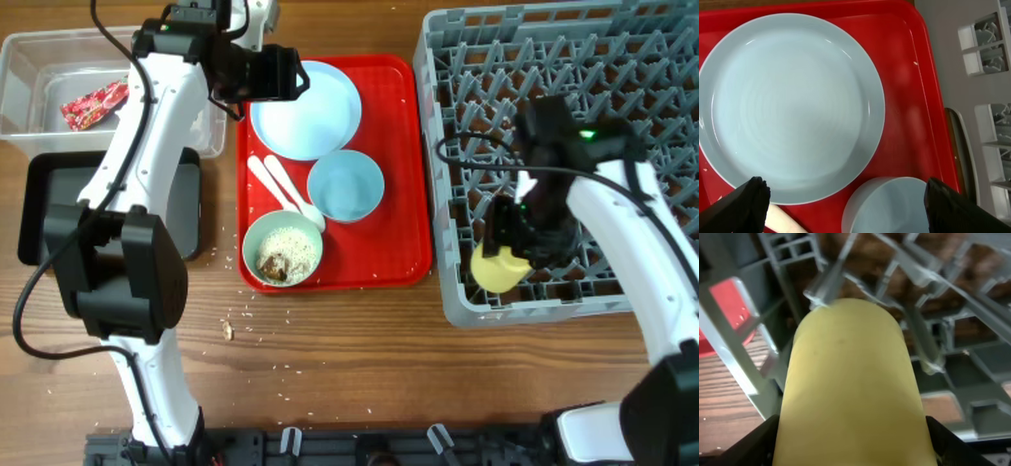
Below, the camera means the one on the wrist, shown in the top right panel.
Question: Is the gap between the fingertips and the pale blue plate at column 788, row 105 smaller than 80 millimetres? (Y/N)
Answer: N

